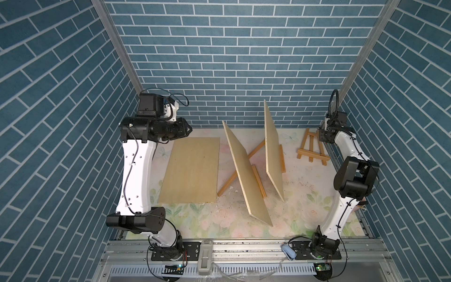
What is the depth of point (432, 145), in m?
0.58
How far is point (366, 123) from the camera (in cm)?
86.5
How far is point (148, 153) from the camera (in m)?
0.43
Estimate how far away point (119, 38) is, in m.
0.81
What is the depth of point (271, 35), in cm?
80.7
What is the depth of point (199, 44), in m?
0.84
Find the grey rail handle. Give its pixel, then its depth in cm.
(205, 257), 72.1 cm
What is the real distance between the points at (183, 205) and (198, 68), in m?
0.72
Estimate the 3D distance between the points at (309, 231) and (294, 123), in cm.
70.9
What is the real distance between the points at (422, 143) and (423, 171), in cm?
9.6
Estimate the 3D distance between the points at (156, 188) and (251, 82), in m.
0.79
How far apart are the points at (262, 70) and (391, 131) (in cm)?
65.1
